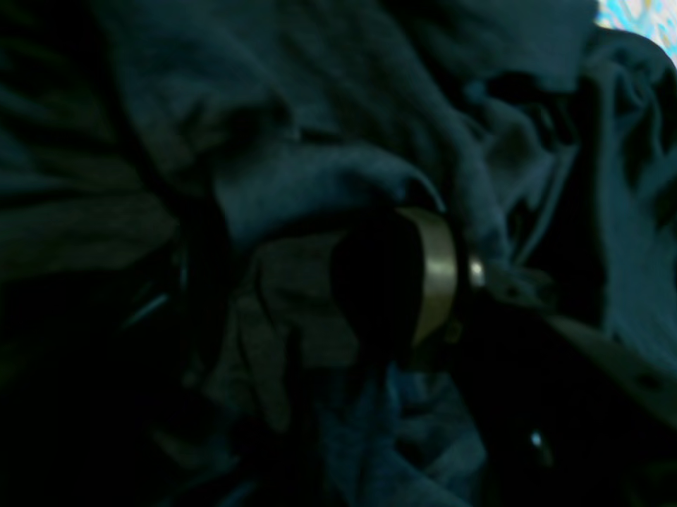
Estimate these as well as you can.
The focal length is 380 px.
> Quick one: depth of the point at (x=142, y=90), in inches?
about 3.8 inches
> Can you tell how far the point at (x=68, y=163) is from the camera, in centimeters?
about 9.6 centimeters
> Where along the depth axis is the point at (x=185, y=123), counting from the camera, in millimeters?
about 98 millimeters
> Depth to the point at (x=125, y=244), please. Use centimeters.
about 9.7 centimeters
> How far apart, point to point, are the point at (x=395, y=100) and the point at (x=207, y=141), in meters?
about 0.057 meters
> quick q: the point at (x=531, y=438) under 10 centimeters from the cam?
yes
